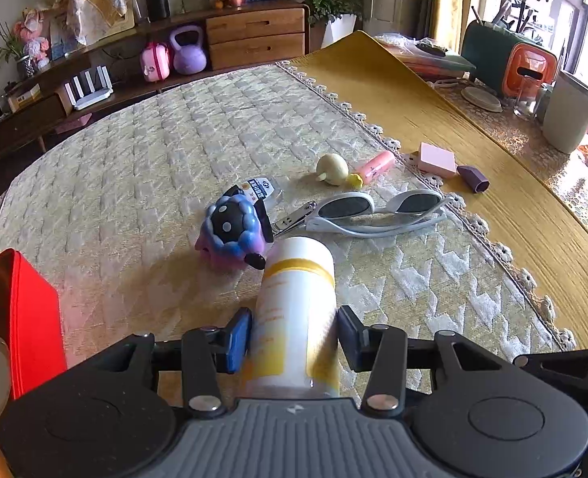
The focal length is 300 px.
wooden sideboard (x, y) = (257,32)
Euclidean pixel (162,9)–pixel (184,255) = 166 cm
